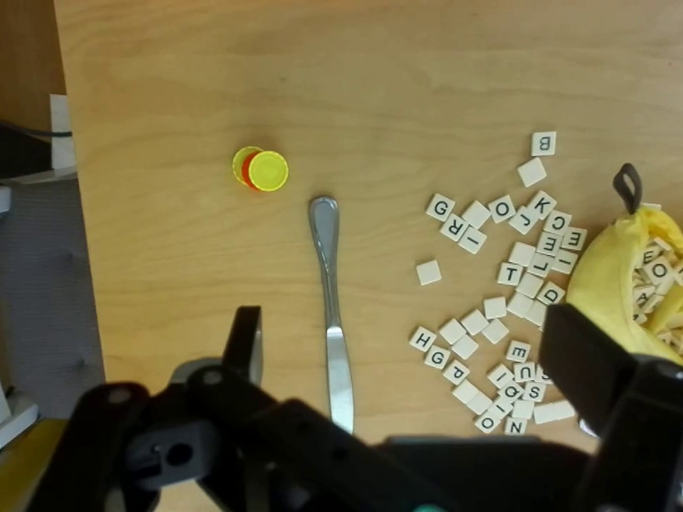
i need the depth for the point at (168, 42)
It's 40.0 cm away.

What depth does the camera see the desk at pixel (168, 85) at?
It's about 40.8 cm away.

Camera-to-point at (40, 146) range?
Close to 111.3 cm.

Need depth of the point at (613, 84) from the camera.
It's 43.8 cm away.

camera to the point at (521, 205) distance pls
The depth is 45.7 cm.

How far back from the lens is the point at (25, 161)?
Roughly 111.7 cm.

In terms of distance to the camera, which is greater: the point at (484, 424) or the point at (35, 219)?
The point at (35, 219).

